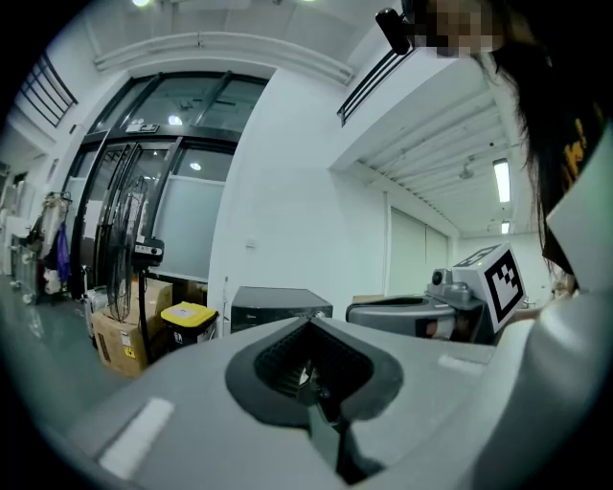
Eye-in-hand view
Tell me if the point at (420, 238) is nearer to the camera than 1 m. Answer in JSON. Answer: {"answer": false}
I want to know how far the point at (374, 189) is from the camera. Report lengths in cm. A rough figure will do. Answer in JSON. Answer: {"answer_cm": 207}
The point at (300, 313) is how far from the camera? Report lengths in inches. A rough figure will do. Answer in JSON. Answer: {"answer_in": 29}
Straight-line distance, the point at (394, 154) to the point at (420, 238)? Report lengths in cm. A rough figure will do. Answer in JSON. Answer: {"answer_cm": 214}
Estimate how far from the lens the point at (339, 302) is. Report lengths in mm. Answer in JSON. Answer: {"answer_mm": 1722}
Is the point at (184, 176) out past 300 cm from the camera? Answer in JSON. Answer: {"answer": false}
